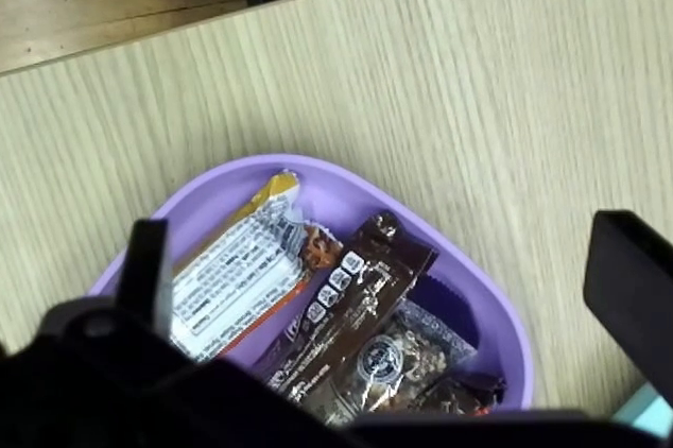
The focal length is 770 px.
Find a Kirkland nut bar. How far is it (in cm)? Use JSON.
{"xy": [266, 248], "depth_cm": 31.4}
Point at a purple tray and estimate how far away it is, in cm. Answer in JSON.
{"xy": [338, 197], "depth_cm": 33.7}
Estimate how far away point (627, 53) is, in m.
0.335
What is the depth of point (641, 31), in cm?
33.3
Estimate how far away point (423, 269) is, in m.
0.319
